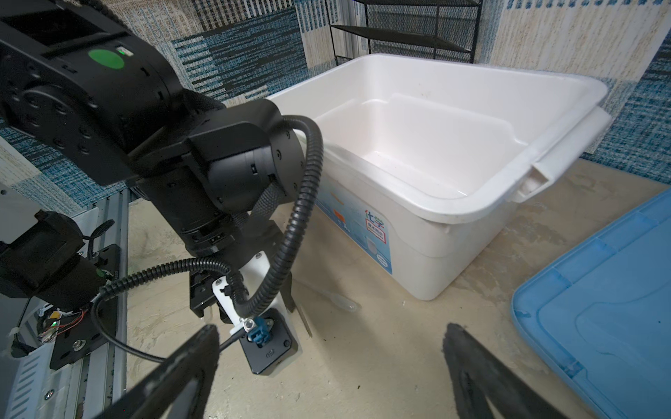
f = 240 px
Query: closer one? the spot at (279, 323) / the dropper at (341, 303)
a. the spot at (279, 323) b. the dropper at (341, 303)
Result: a
Query: Next: depth of the spot at (173, 331) minus depth of the spot at (428, 250).
a. 0.030 meters b. 0.015 meters c. 0.059 meters d. 0.117 meters
Result: d
Query: Check if the spot at (305, 104) is closer to camera than the spot at (486, 323).
a. No b. Yes
Result: a
Query: the spot at (536, 84) or the spot at (490, 204) nearer to camera
a. the spot at (536, 84) b. the spot at (490, 204)
Result: b
